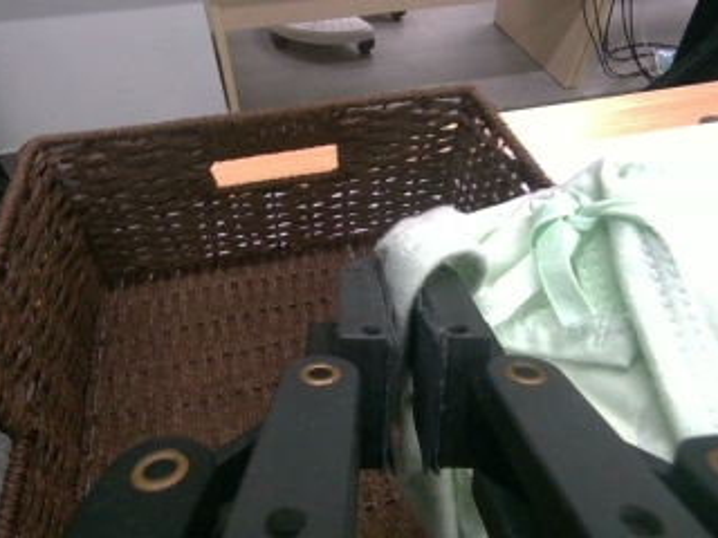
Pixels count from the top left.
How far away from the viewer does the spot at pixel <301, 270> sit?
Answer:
Approximately 351 millimetres.
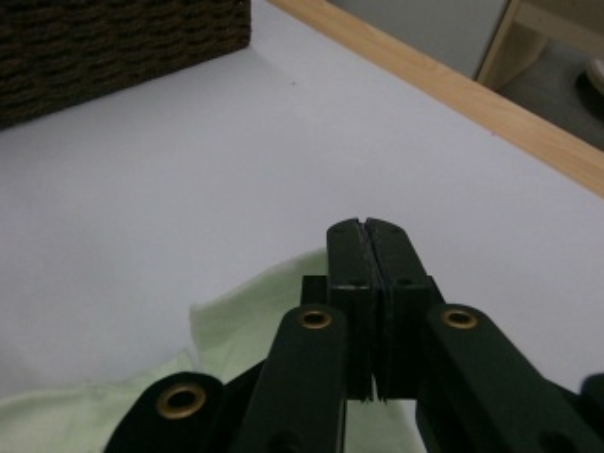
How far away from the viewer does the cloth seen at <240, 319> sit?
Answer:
Approximately 202 millimetres.
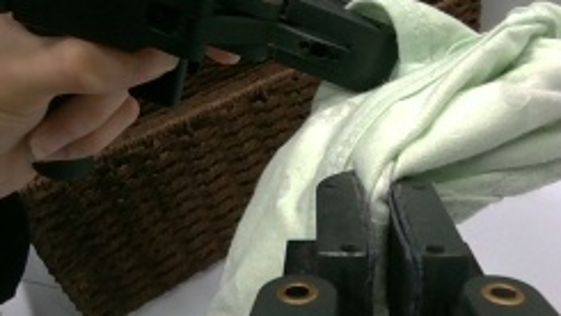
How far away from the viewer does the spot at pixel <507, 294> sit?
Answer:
Approximately 64 millimetres.
